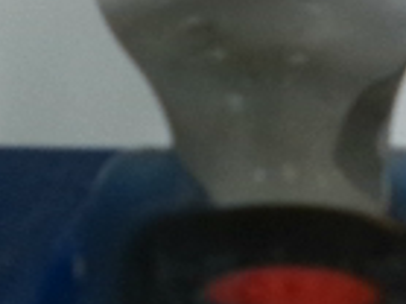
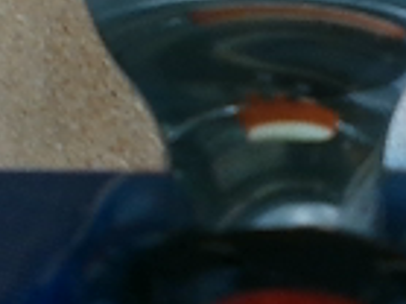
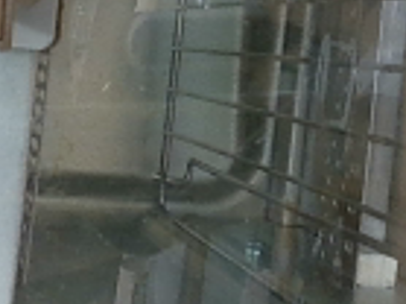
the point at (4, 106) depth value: 17.8 cm.
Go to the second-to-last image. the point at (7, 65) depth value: 23.7 cm.
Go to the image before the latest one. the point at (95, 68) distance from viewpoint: 23.9 cm.
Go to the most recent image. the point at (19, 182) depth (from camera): 18.0 cm.
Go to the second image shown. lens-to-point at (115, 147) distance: 24.1 cm.
